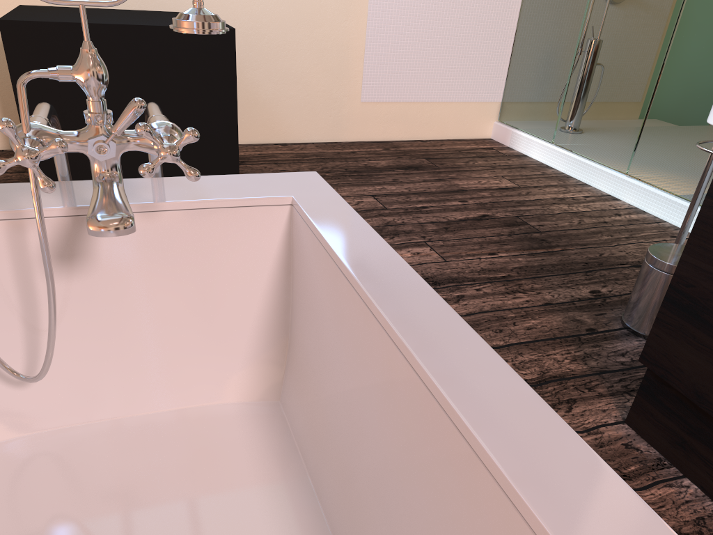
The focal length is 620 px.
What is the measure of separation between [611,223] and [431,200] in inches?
35.2

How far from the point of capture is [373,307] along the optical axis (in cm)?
76

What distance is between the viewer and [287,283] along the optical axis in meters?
1.14

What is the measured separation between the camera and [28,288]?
992mm

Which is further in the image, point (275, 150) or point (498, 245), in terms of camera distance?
point (275, 150)

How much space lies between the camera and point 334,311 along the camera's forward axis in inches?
35.9

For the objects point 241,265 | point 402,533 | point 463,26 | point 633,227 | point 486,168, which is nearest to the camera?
point 402,533

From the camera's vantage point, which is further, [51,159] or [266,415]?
[51,159]

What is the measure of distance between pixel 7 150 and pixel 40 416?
301cm

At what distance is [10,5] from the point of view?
3.19m

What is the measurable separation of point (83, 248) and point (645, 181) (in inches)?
120

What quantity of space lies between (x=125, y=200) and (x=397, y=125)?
3675mm

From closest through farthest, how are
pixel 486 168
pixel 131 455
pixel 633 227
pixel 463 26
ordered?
1. pixel 131 455
2. pixel 633 227
3. pixel 486 168
4. pixel 463 26

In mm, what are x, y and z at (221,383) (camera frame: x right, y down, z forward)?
(-252, 170, 1147)

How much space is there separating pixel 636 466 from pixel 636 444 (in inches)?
3.3

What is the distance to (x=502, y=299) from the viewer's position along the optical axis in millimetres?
2239

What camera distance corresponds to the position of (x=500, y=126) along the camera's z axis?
4.42 metres

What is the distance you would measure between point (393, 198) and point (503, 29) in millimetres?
1814

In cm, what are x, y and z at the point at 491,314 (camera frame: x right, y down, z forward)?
(47, 8, 214)

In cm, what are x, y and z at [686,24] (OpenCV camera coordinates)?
(158, -128, 295)

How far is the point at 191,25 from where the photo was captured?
2.45ft

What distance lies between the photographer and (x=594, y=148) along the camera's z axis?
359 centimetres

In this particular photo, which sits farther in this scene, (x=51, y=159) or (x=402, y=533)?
(x=51, y=159)
